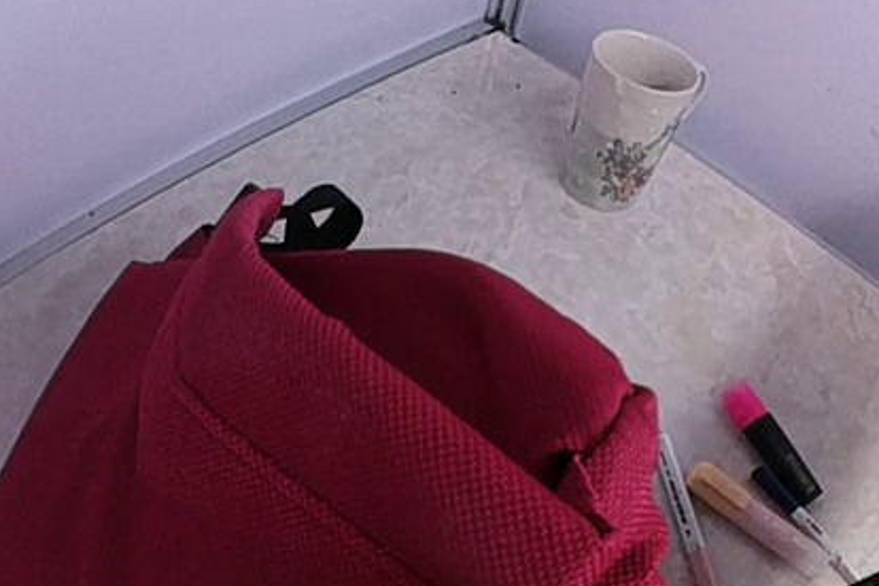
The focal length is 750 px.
[request] If the mug slid sideways at a constant speed, which way, right or left, would get it out of the photo later? Format: JSON
[reply] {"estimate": "left"}
[request] To back away from the mug, should the gripper move toward the right or left side of the image? Format: JSON
[reply] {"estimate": "left"}
